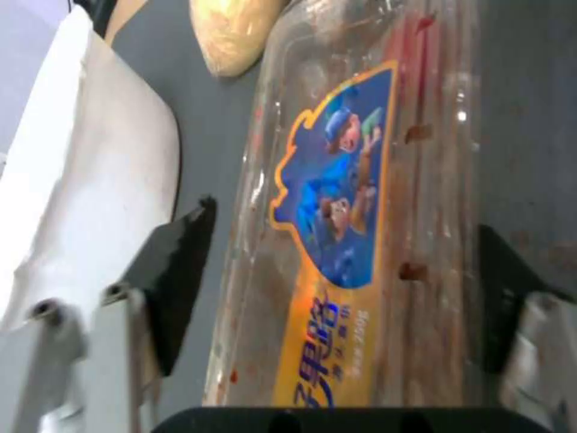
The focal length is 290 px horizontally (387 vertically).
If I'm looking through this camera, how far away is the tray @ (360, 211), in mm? 104 millimetres
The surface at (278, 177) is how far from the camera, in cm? 13.3 centimetres
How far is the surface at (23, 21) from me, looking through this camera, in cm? 67.5 centimetres
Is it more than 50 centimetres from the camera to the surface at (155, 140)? Nope
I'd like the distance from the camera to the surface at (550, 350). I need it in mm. 69 millimetres
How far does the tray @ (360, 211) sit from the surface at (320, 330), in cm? 3.5 centimetres
